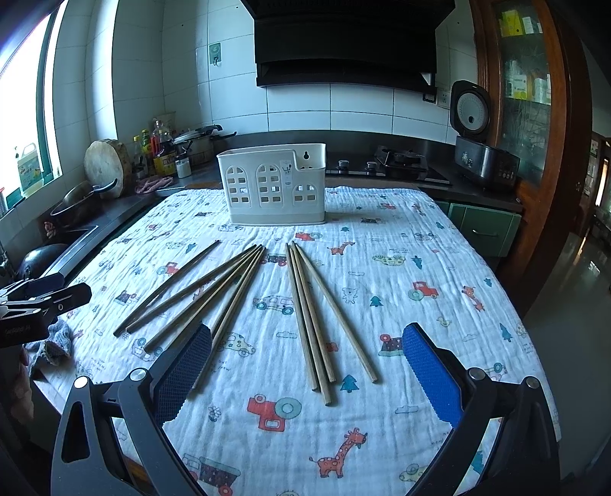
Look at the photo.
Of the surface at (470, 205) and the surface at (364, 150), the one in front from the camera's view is the surface at (470, 205).
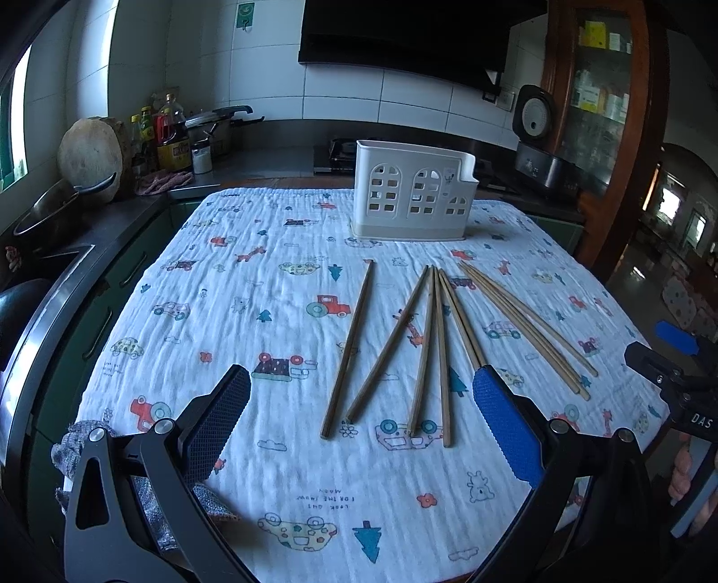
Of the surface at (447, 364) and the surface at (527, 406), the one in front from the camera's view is the surface at (527, 406).
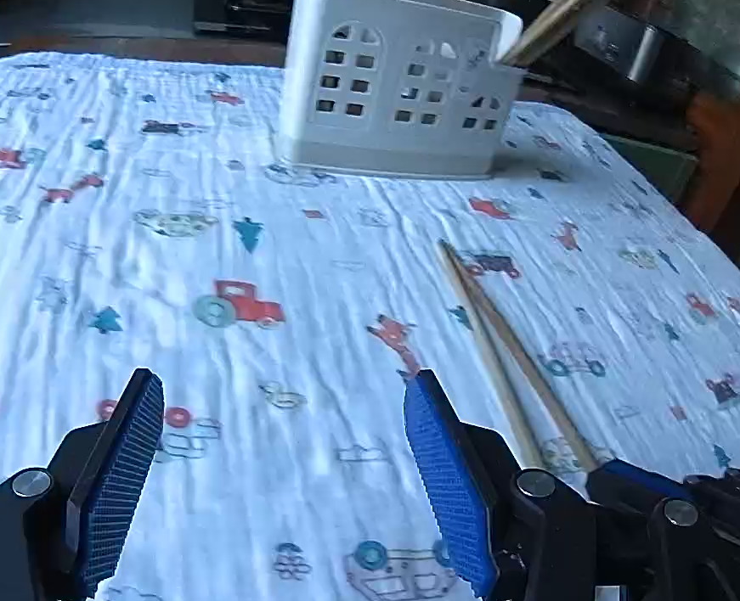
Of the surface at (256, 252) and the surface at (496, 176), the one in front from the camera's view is the surface at (256, 252).
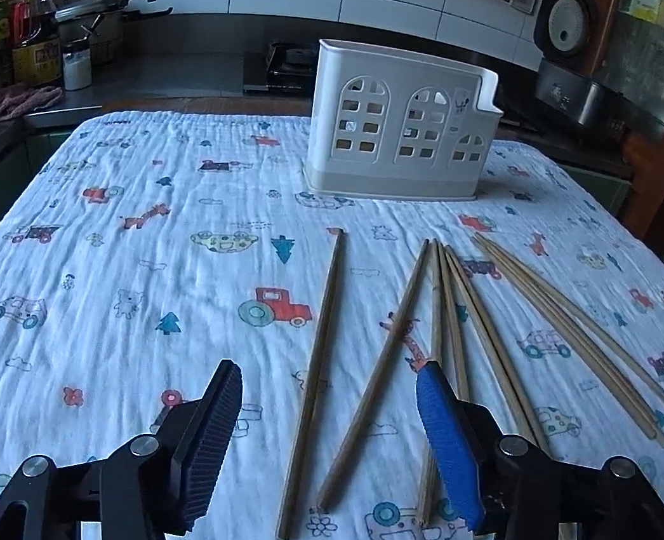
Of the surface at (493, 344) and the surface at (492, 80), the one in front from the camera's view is the surface at (493, 344).
